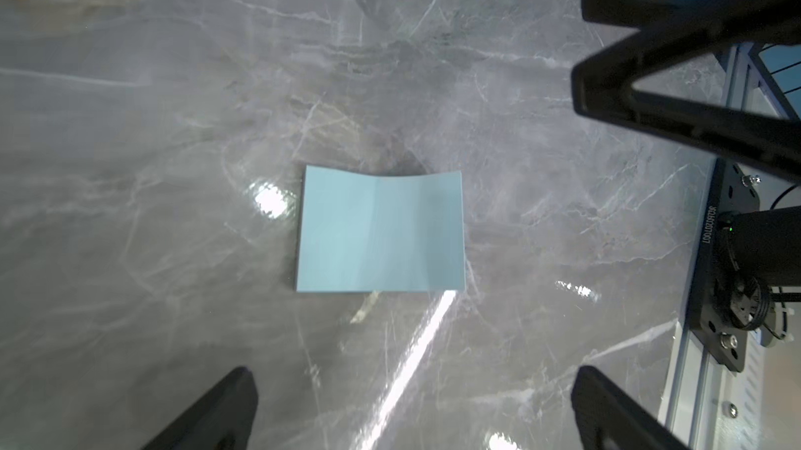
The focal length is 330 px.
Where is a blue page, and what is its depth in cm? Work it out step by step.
Position in the image: (382, 227)
Edge pixels: (301, 228), (462, 228)
Size in pixels = 462 - 301 = 161 px
Actual size ≈ 7.9 cm
Depth = focal length × actual size / size in pixels = 330 × 7.9 / 161 = 16.2 cm
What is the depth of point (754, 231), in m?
0.288
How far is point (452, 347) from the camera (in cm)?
17.5
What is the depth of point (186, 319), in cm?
12.7
